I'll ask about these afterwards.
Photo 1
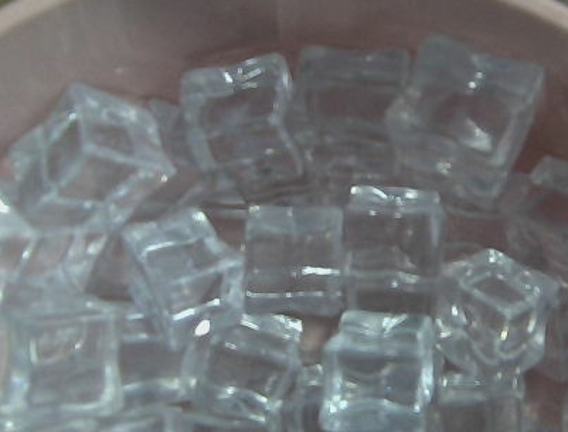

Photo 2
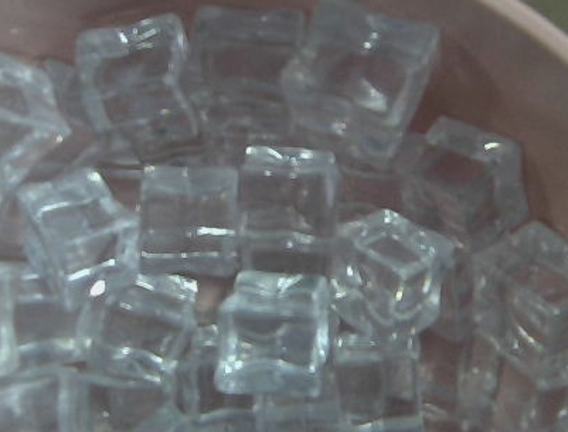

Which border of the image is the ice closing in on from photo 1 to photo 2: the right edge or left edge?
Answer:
Left edge
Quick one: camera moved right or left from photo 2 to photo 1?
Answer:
Left
